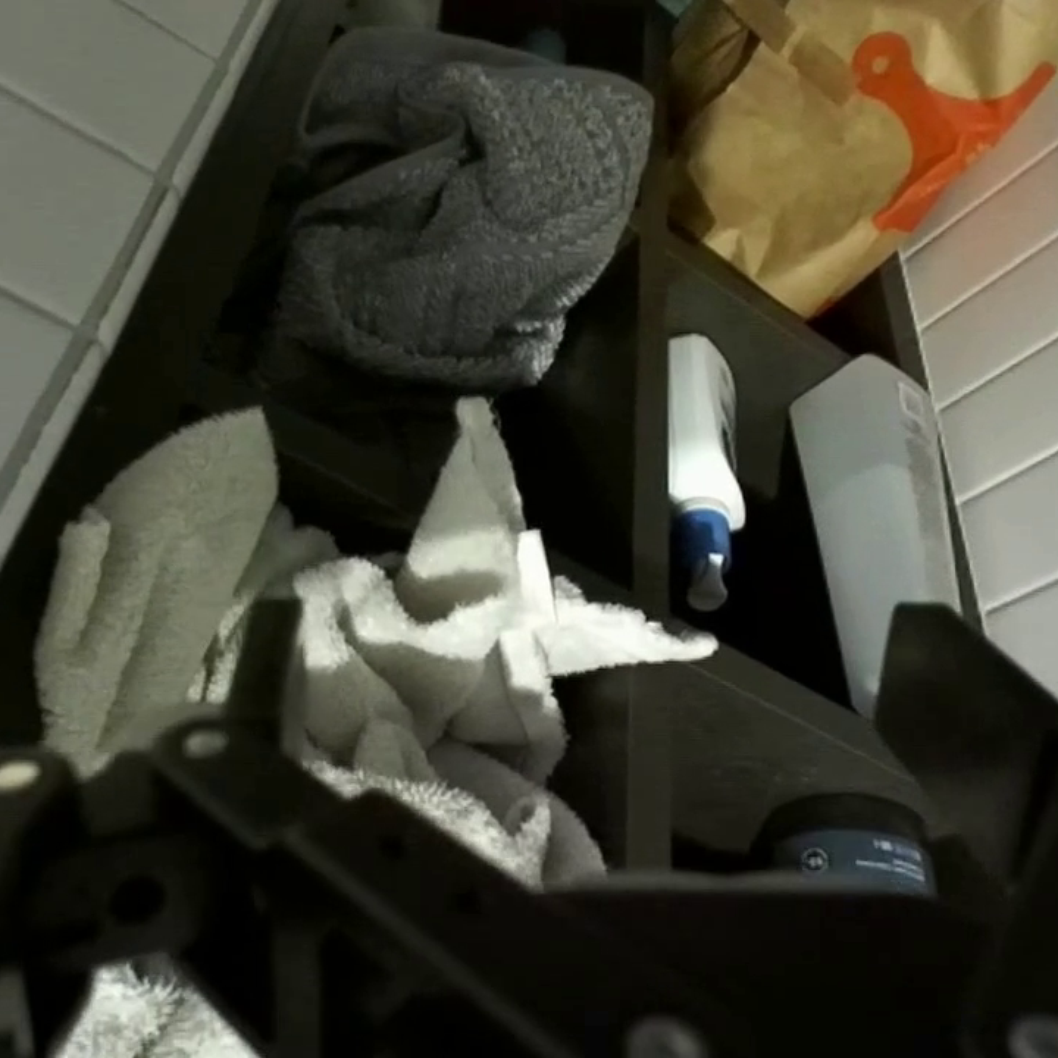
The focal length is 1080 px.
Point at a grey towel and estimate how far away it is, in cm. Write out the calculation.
Position in the image: (451, 247)
Opposite edges: (336, 183), (611, 251)
Span in pixels = √((611 − 336)² + (251 − 183)²) = 283 px
Actual span ≈ 12.3 cm
Distance = focal length × actual span ÷ span in pixels = 1080 × 12.3 ÷ 283 = 46.9 cm
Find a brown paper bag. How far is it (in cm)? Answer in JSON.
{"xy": [844, 97], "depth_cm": 56.3}
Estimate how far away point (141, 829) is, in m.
0.111
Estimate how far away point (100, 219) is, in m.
0.303
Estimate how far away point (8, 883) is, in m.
0.093
